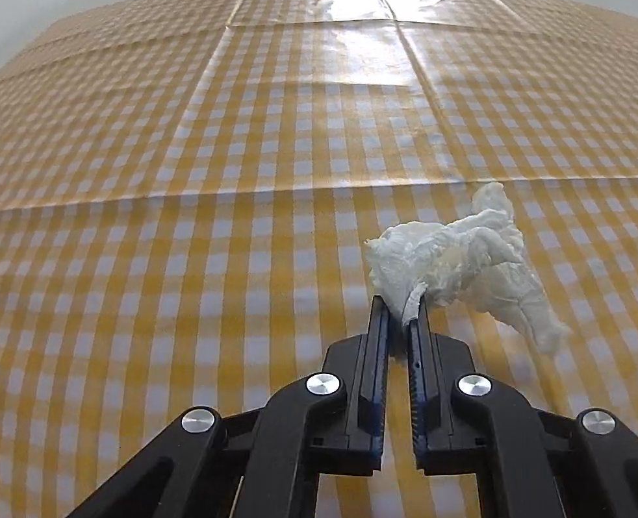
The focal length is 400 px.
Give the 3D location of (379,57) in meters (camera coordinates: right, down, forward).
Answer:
(0.049, -0.180, 0.321)

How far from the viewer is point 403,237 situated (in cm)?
13.1

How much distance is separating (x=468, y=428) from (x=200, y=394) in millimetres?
114

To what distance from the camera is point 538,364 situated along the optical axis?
14.7cm

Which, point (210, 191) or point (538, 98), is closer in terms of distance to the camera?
point (210, 191)

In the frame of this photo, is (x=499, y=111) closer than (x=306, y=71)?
Yes

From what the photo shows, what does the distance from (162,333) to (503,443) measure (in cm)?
14.8

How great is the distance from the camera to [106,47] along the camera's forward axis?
0.390 m

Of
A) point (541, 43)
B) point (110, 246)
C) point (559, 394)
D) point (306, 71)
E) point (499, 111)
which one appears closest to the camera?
point (559, 394)

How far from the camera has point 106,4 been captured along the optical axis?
537 millimetres

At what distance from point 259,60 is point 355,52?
0.088 meters

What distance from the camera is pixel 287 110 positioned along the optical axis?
270 mm

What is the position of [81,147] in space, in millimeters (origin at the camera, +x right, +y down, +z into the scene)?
(-186, -76, 259)

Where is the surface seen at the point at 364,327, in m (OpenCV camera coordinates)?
(0.018, 0.029, 0.166)

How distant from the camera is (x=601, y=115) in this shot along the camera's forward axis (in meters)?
0.266

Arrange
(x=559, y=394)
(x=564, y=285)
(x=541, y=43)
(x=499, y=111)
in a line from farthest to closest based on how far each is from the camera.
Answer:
1. (x=541, y=43)
2. (x=499, y=111)
3. (x=564, y=285)
4. (x=559, y=394)

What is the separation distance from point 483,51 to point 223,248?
323mm

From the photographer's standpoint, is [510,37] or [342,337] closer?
[342,337]

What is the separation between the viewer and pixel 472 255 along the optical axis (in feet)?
0.394

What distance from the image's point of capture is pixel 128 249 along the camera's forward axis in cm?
19.8

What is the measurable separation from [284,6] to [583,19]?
1.570 ft

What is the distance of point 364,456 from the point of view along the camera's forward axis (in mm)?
70

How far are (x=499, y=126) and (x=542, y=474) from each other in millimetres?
257
